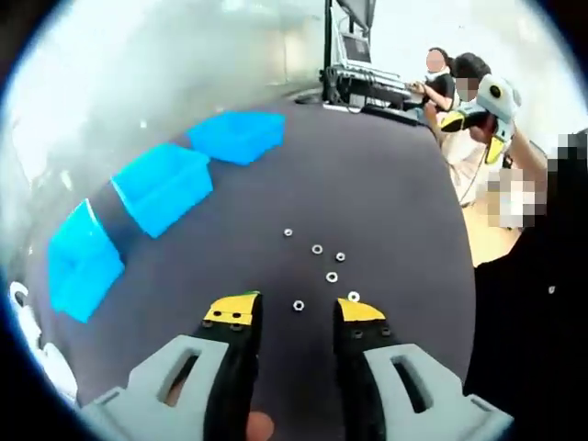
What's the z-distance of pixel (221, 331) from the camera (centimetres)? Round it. 7cm from the camera.
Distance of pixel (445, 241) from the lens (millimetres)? Roughly 192mm.
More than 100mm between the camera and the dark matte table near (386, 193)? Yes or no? yes
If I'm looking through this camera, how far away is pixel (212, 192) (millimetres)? I'd say 259mm.
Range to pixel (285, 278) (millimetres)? Close to 168mm.
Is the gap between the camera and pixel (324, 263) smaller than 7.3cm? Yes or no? no
